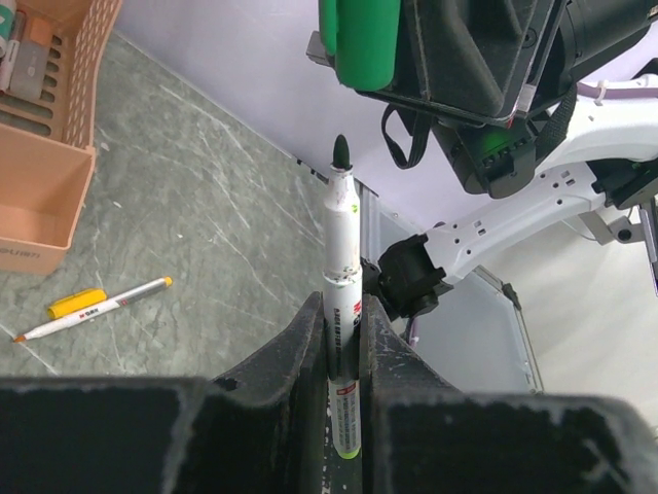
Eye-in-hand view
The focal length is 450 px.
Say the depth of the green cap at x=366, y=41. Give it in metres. 0.073 metres
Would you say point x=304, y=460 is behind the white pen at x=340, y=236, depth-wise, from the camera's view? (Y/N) N
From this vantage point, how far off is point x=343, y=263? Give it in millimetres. 102 millimetres
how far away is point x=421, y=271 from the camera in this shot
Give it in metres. 0.516 metres
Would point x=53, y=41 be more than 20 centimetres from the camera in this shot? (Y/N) Y
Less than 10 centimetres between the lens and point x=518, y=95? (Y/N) N
